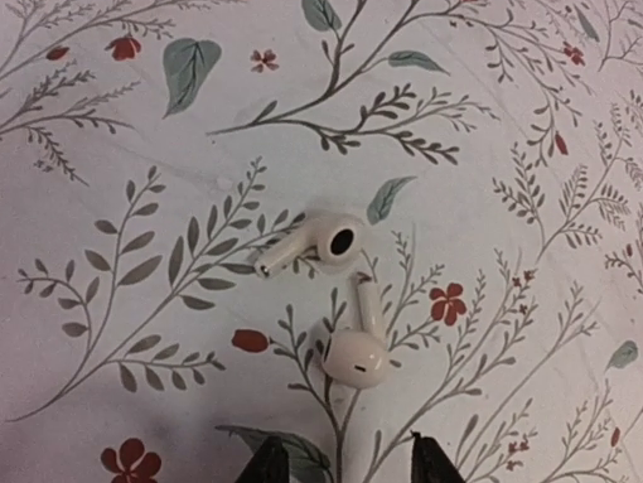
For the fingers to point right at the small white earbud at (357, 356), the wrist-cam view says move up.
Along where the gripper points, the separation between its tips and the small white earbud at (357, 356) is 2.3 cm.
